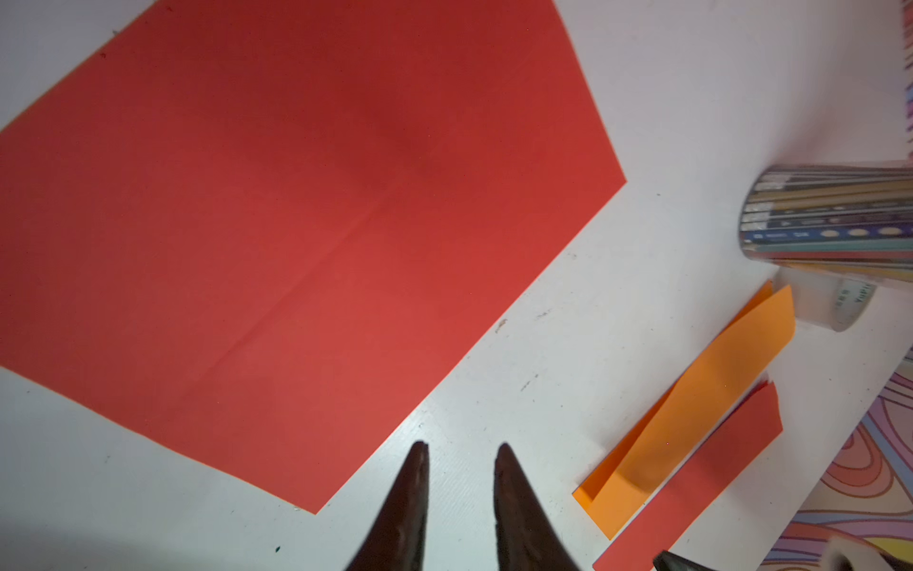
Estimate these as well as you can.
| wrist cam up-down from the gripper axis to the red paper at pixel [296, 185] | Up 58 millimetres. |
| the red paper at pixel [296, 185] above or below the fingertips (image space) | Above. |
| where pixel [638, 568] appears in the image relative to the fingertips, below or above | Below. |
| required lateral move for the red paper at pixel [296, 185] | Left. |
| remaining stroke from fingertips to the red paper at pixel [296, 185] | 92 millimetres. |
